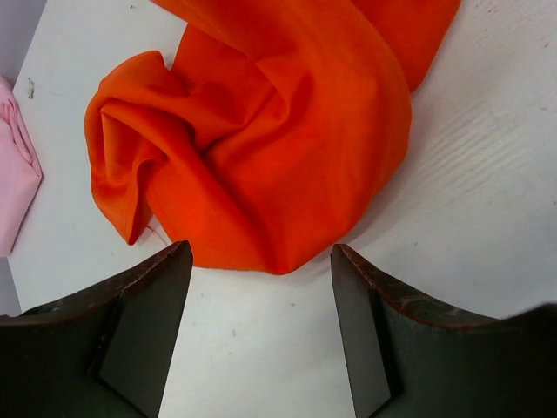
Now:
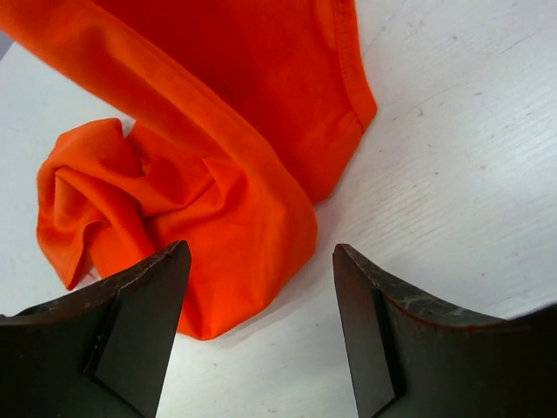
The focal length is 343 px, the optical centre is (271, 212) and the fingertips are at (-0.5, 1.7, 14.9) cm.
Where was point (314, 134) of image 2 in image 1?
[400, 3]
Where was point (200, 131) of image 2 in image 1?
[258, 16]
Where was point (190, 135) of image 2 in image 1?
[246, 24]
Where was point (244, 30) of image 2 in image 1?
out of view
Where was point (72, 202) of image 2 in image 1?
[122, 149]
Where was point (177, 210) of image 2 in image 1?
[236, 131]
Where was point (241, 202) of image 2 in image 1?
[309, 109]
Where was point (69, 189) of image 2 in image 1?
[117, 130]
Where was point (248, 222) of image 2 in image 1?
[320, 132]
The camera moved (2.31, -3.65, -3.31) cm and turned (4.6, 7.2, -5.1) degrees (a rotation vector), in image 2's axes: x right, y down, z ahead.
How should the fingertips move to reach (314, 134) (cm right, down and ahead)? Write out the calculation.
In image 1: (400, 3)
Lens distortion: small
With the camera's turn undone = (400, 3) rotated by (-4.6, -7.2, 5.1) degrees = (364, 56)
Shift in y = 56 − 134 = -78 px
Pixels from centre = 56 − 212 = -156 px
Depth = (focal length × move down − pixels from centre × move ahead) / shift = (343 × (-3.65) − (-156) × (-3.31)) / (-78) = (-1251.95 − 516.36) / (-78) = -1768.31 / (-78) = 22.7 cm
Right of the camera = (x − centre x) × depth / focal length = (314 − 271) × 22.7 / 343 = 2.8 cm
Down from the camera = (y − centre y) × depth / focal length = (134 − 212) × 22.7 / 343 = -5.2 cm
From the fingertips = (right, down, depth) − fingertips = (2.8, -5.2, 22.7) − (-0.5, 1.7, 14.9) = (3.3, -6.9, 7.8) cm
Is that point where the fingertips would close? no
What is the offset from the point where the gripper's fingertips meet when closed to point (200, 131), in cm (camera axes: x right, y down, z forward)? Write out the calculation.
In image 1: (258, 16)
Lens distortion: small
With the camera's turn undone = (258, 16) rotated by (-4.6, -7.2, 5.1) degrees = (232, 47)
Shift in y = 47 − 131 = -84 px
Pixels from centre = 47 − 212 = -165 px
Depth = (focal length × move down − pixels from centre × move ahead) / shift = (343 × (-3.65) − (-165) × (-3.31)) / (-84) = (-1251.95 − 546.15) / (-84) = -1798.1 / (-84) = 21.4 cm
Right of the camera = (x − centre x) × depth / focal length = (200 − 271) × 21.4 / 343 = -4.4 cm
Down from the camera = (y − centre y) × depth / focal length = (131 − 212) × 21.4 / 343 = -5.1 cm
From the fingertips = (right, down, depth) − fingertips = (-4.4, -5.1, 21.4) − (-0.5, 1.7, 14.9) = (-3.9, -6.8, 6.5) cm
Is that point where the fingertips would close? no
